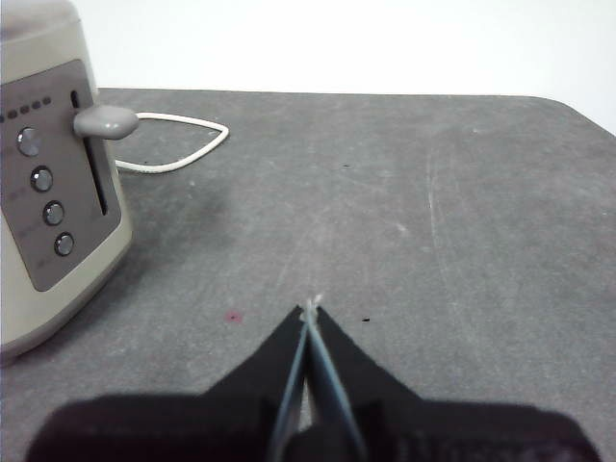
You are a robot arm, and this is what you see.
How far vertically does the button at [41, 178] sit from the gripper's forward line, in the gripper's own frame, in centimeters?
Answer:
up 1.6 cm
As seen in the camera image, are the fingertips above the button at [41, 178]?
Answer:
no
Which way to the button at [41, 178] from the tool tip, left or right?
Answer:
left
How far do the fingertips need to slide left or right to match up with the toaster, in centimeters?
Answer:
left 14.0 cm
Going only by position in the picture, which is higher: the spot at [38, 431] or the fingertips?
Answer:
the fingertips
